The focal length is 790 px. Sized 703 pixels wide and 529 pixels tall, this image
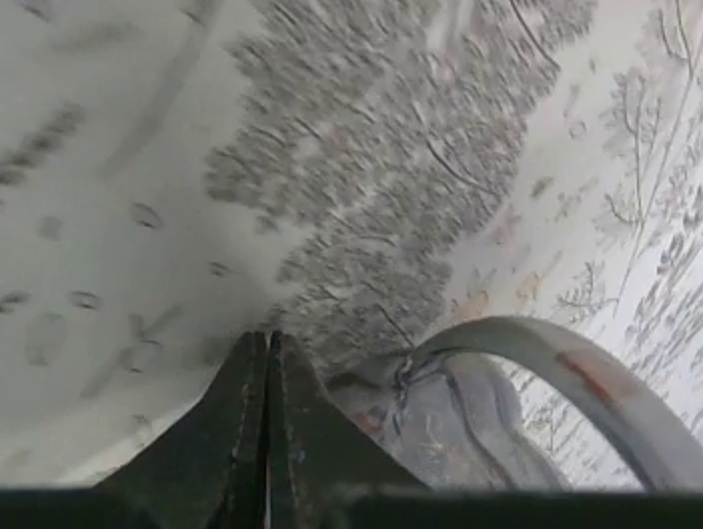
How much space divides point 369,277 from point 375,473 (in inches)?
3.35

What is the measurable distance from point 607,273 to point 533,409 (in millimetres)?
69

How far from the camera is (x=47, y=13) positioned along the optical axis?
0.083 meters

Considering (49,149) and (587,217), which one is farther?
(587,217)

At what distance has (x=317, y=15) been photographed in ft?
0.362

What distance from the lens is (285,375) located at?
0.115m

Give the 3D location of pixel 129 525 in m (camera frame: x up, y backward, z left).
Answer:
(-0.011, -0.033, 0.010)

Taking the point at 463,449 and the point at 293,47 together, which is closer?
the point at 293,47

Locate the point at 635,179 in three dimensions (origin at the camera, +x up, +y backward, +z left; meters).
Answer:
(0.025, -0.233, -0.081)

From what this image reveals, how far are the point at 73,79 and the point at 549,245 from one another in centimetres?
15.7

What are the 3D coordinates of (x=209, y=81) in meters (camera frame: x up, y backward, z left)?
(0.025, -0.104, 0.019)

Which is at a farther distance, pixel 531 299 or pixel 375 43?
pixel 531 299

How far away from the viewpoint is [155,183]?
0.109 m

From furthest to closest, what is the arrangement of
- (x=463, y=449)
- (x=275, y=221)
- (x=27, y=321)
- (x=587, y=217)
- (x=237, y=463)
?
(x=587, y=217) → (x=463, y=449) → (x=275, y=221) → (x=27, y=321) → (x=237, y=463)

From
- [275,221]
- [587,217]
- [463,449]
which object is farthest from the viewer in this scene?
[587,217]

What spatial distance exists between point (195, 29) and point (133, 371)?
0.199 ft

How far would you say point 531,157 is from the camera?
18.1 centimetres

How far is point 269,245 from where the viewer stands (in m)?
0.135

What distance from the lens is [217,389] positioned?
0.108 meters

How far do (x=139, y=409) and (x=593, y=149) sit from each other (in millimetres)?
128

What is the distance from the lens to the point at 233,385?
0.110m

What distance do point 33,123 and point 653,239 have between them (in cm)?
23.8

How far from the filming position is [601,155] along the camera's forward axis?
0.207 metres
